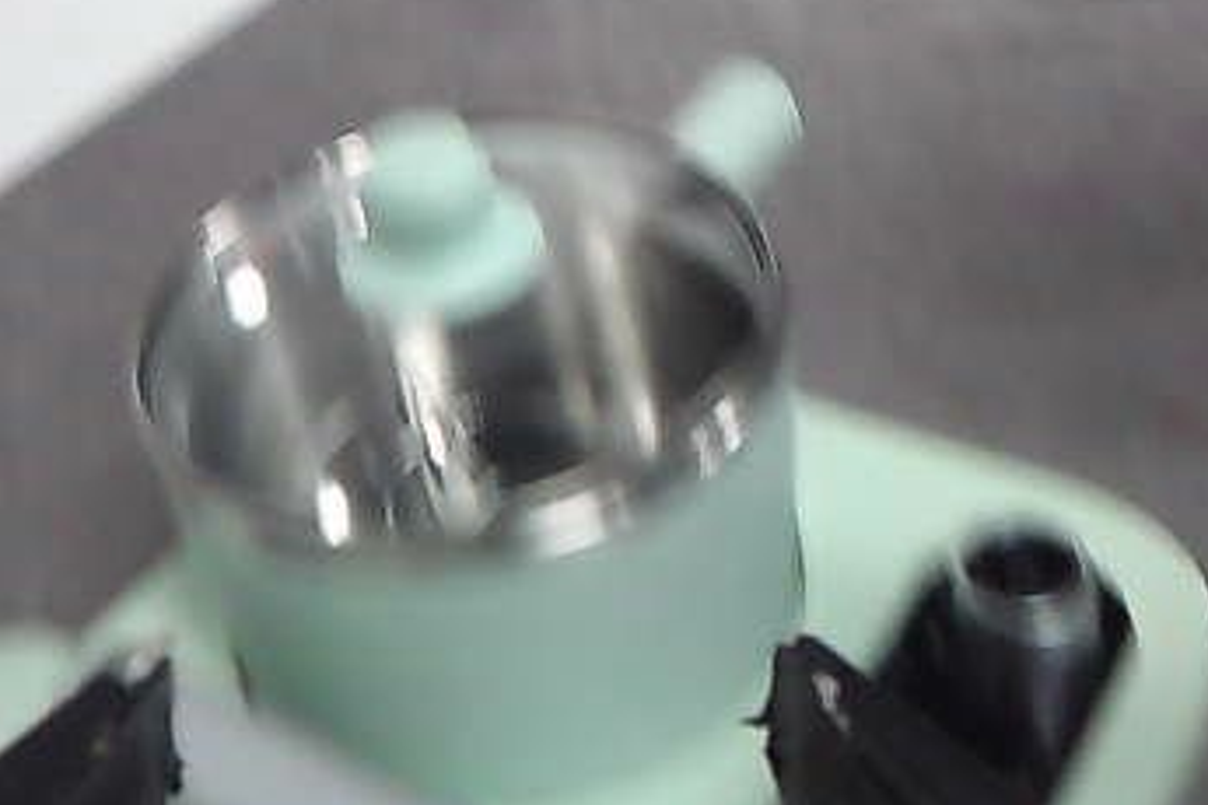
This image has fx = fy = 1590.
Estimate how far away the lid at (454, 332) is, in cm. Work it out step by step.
Real span ≈ 15.6 cm
Edges: (145, 332), (779, 332)
Span in the image = 779 − 145 = 634 px
Distance = focal length × real span ÷ span in the image = 1590 × 15.6 ÷ 634 = 39.1 cm
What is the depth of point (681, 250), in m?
0.42
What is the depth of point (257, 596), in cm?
34.9
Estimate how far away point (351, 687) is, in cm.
35.1
